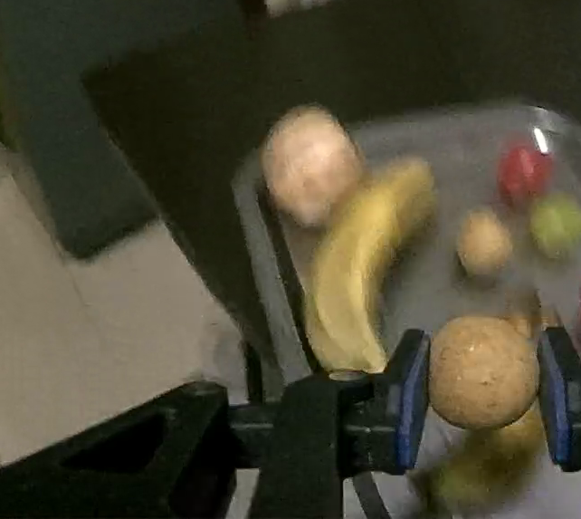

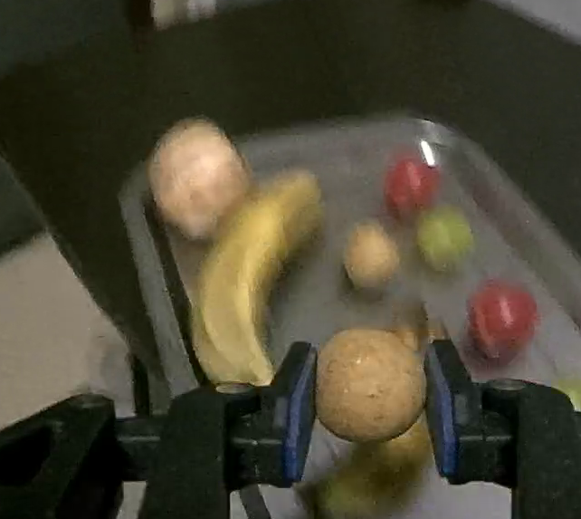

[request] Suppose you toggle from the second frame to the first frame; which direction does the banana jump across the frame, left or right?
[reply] Right
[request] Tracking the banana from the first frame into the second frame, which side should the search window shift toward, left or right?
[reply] Left
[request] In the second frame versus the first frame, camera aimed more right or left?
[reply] Right
